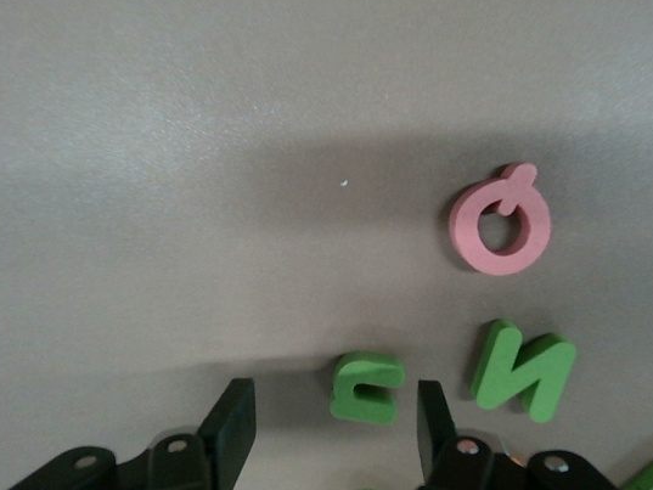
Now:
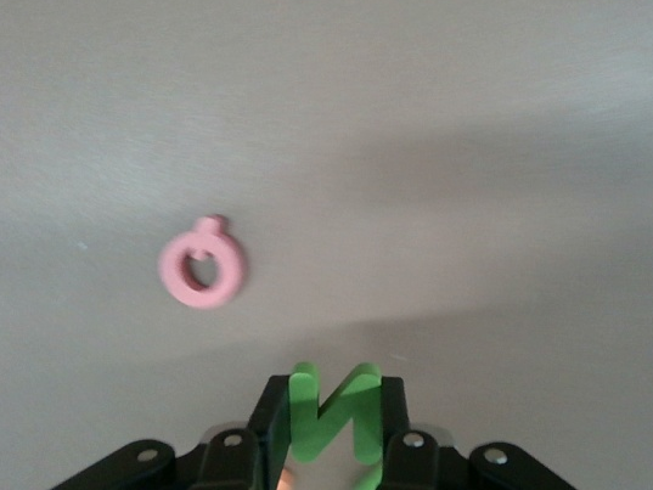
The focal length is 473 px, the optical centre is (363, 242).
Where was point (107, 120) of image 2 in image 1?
[413, 28]
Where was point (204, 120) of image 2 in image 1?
[533, 45]
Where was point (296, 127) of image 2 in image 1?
[638, 69]
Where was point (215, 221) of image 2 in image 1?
[535, 171]
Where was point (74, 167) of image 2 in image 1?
[358, 81]
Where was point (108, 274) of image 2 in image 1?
[374, 222]
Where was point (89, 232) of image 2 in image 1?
[360, 167]
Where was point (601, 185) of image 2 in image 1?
out of view
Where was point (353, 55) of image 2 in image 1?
out of view
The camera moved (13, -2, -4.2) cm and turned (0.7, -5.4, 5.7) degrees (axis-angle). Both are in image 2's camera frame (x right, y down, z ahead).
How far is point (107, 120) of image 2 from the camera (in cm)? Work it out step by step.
Match in image 1: (413, 28)
Lens distortion: small
Corrected for the turn = (413, 28) rotated by (-0.7, 5.4, -5.7) degrees = (437, 26)
Parallax in x = 437 - 107 = 330 px
Pixels from centre = 437 - 363 = 74 px
Depth = (focal length * move right - pixels from centre * move ahead) / parallax = (473 * 13 - 74 * (-4.2)) / 330 = (6149 - (-310.8)) / 330 = 6459.8 / 330 = 19.6 cm
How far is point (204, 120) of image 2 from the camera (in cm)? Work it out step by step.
Match in image 1: (533, 45)
Lens distortion: small
Corrected for the turn = (533, 45) rotated by (-0.7, 5.4, -5.7) degrees = (563, 26)
Parallax in x = 563 - 204 = 359 px
Pixels from centre = 563 - 363 = 200 px
Depth = (focal length * move right - pixels from centre * move ahead) / parallax = (473 * 13 - 200 * (-4.2)) / 359 = (6149 - (-840)) / 359 = 6989 / 359 = 19.5 cm
